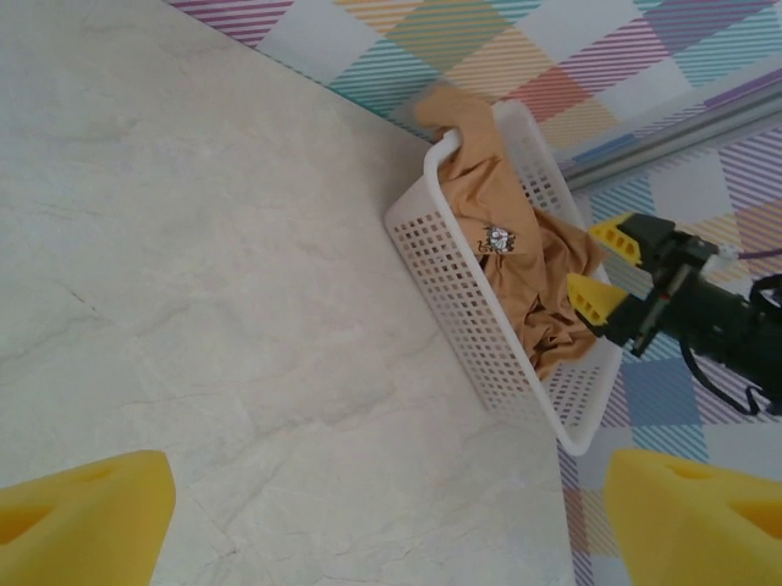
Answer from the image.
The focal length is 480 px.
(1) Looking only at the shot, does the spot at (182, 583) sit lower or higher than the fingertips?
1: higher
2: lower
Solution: 2
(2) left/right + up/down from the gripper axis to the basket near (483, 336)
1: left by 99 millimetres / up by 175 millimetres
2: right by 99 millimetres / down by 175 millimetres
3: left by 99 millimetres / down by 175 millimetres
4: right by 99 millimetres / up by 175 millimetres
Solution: 2
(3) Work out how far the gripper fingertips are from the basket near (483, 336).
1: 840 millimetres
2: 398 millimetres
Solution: 2
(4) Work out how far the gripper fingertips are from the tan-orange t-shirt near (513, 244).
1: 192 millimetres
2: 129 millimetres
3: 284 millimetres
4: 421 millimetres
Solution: 4
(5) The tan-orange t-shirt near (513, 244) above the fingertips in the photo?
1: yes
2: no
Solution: 1
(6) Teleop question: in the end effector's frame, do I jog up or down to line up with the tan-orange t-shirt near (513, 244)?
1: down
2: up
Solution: 1
